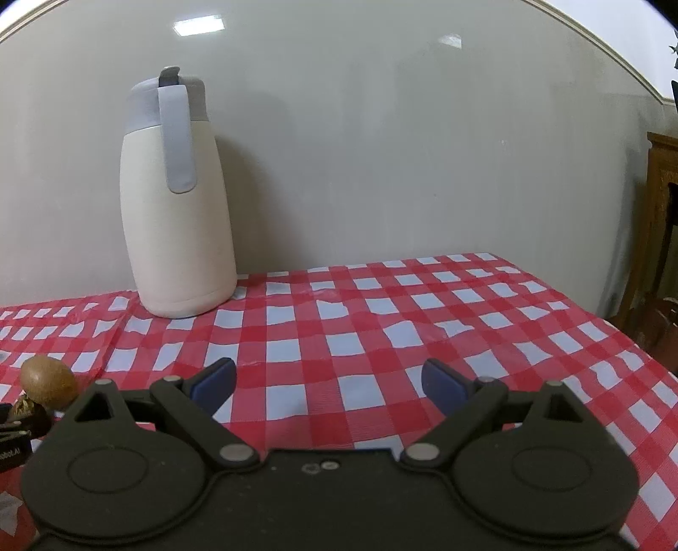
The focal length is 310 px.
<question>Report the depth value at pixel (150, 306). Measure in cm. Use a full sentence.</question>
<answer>From the lens, pixel (150, 306) is about 31.9 centimetres away.</answer>
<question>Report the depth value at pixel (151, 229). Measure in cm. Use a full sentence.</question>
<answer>From the lens, pixel (151, 229) is about 28.1 centimetres away.</answer>
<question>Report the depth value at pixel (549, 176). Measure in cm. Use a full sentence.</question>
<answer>From the lens, pixel (549, 176) is about 48.8 centimetres away.</answer>
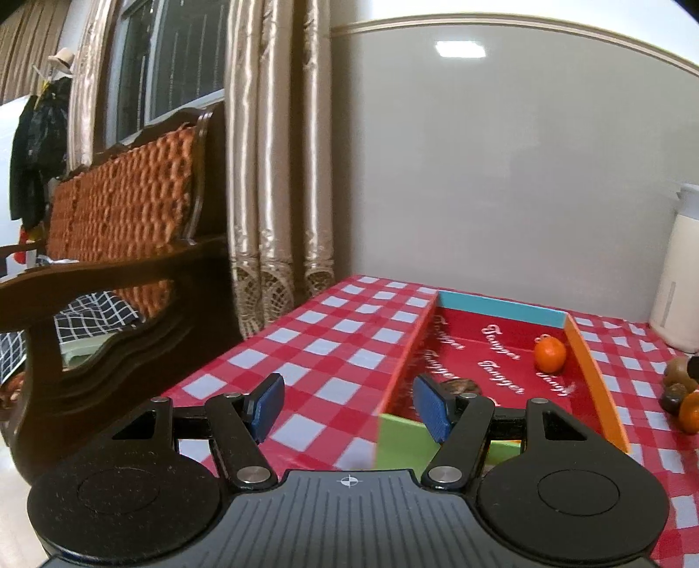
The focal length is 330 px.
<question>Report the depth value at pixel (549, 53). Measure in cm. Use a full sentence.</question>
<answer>From the lens, pixel (549, 53) is about 37.7 centimetres away.</answer>
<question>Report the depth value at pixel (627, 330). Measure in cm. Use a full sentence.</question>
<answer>From the lens, pixel (627, 330) is about 39.0 centimetres away.</answer>
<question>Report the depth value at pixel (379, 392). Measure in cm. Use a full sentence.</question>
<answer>From the lens, pixel (379, 392) is about 29.0 centimetres away.</answer>
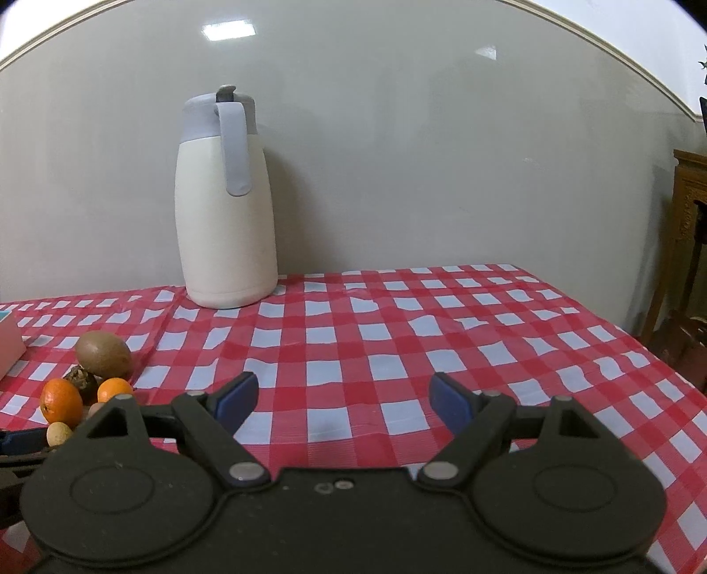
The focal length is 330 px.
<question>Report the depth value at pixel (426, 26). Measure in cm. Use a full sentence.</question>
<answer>From the lens, pixel (426, 26) is about 38.8 centimetres away.</answer>
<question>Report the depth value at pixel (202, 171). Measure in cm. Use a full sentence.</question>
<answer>From the lens, pixel (202, 171) is about 32.5 centimetres away.</answer>
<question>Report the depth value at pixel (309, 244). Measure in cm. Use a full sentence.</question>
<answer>From the lens, pixel (309, 244) is about 51.0 centimetres away.</answer>
